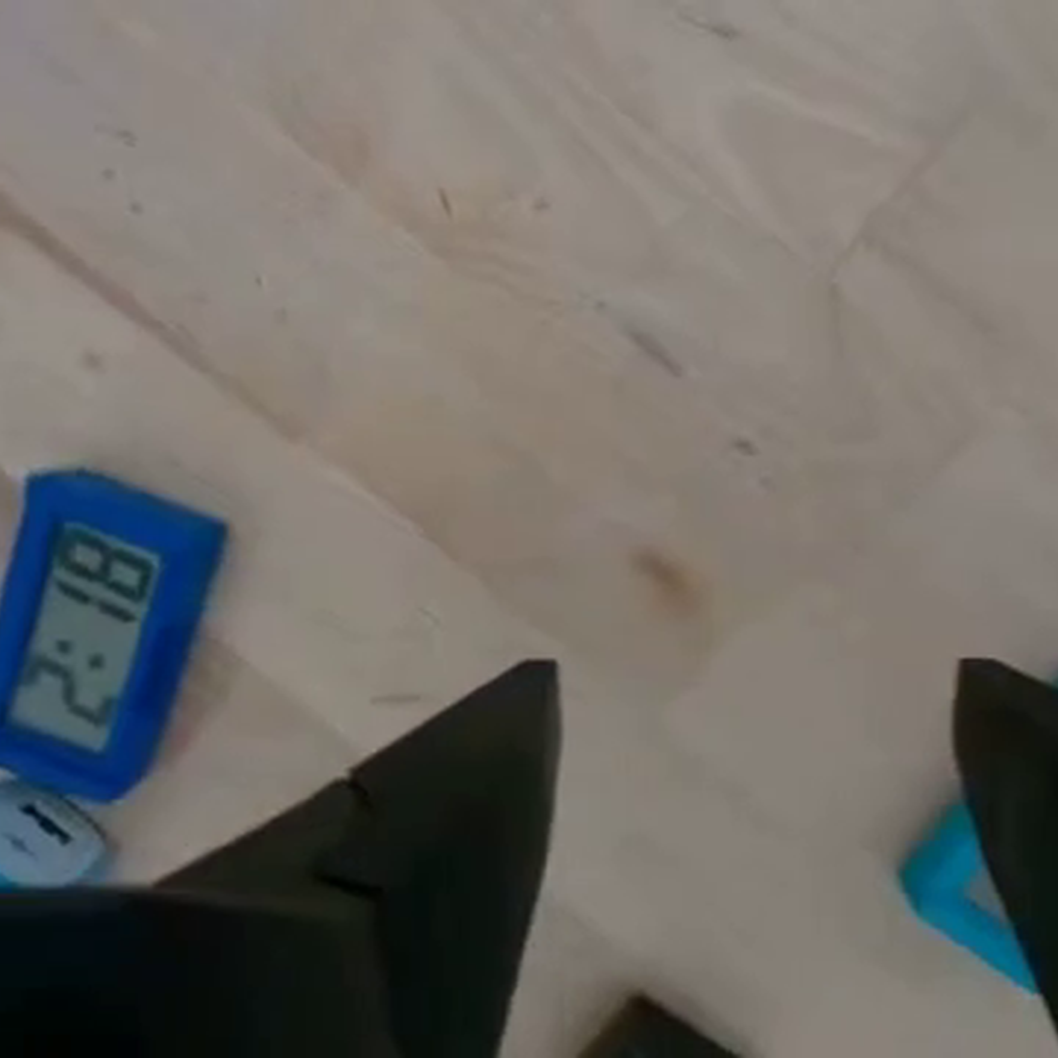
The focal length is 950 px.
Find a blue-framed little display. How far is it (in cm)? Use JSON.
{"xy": [113, 548], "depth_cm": 19.2}
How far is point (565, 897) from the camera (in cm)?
21.9
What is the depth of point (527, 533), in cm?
20.6
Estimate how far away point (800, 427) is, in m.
0.20
